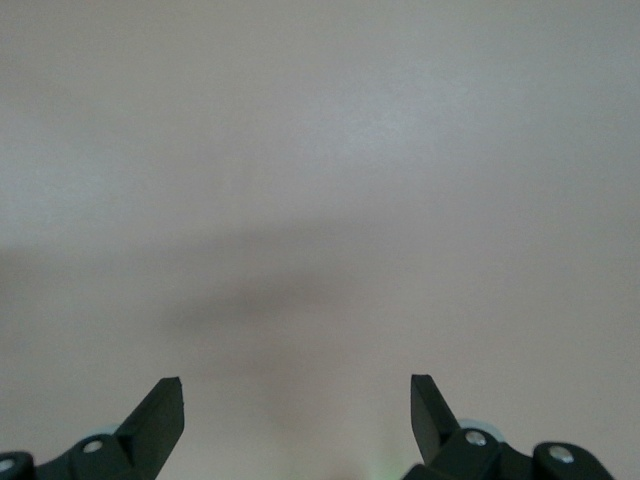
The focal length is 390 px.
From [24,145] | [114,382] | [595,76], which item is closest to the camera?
[595,76]

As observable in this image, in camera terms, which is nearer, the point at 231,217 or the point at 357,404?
the point at 231,217

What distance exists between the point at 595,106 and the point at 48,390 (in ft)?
3.35

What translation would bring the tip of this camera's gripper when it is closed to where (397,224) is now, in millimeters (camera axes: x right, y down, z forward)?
(129, -87, 447)

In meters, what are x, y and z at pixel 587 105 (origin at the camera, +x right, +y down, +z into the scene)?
(0.390, -0.201, 0.565)

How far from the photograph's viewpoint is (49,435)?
71.3 cm

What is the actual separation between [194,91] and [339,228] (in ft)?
1.00

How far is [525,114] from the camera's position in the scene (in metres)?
0.57

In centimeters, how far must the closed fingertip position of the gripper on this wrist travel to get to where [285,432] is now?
59.9

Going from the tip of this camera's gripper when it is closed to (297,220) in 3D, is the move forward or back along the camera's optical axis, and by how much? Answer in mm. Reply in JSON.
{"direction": "forward", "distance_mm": 452}

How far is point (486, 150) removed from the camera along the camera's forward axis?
0.58m

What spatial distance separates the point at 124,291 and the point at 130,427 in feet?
1.98

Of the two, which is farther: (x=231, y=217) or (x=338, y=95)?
(x=231, y=217)

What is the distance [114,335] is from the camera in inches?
26.28

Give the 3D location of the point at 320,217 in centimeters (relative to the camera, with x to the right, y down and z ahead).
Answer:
(-0.3, -3.8, 61.4)

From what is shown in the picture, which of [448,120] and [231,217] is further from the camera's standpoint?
[231,217]

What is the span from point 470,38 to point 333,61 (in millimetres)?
200

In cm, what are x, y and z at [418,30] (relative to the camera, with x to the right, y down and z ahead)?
(13.9, -30.6, 55.6)

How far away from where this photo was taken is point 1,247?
646 millimetres

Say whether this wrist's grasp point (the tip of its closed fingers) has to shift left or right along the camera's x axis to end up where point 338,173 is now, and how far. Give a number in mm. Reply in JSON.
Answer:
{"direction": "right", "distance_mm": 35}

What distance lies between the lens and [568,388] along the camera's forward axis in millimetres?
649

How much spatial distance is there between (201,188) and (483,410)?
0.60 m

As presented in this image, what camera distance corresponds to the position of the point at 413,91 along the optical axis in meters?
0.57

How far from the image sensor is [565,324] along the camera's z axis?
0.63m

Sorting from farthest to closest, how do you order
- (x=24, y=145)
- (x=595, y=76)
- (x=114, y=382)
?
(x=114, y=382)
(x=24, y=145)
(x=595, y=76)

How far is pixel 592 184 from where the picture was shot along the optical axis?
23.04 inches

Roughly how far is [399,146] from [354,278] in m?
0.22
